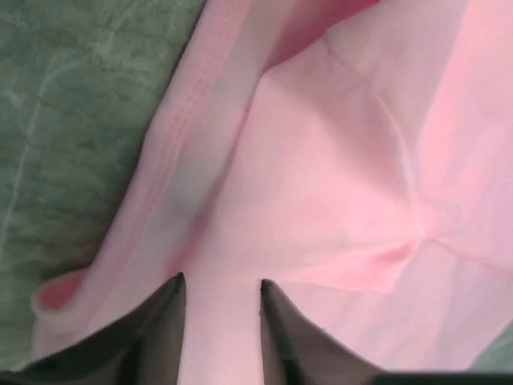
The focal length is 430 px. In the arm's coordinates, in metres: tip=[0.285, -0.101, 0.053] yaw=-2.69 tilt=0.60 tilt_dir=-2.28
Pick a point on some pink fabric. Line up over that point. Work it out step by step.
Pink fabric: at (359, 145)
Where the gripper would land: (170, 224)
Offset right in the picture ≈ 0.093 m
Offset up in the picture ≈ 0.016 m
Picture right, in the arm's axes = (cos(yaw), sin(yaw)) = (cos(-2.69), sin(-2.69)) = (-0.900, -0.436)
Picture up, in the arm's axes = (-sin(yaw), cos(yaw)) = (0.436, -0.900)
Move = offset right × picture right + offset up × picture up = 0.093 × (-0.900, -0.436) + 0.016 × (0.436, -0.900) = (-0.077, -0.055) m
Goal = tip + move = (0.285, -0.101) + (-0.077, -0.055) = (0.208, -0.156) m
Length of the move = √((-0.077)² + (-0.055)²) = 0.095 m
Lined up to begin with (within 0.02 m)? 0.095 ≥ 0.02, so no
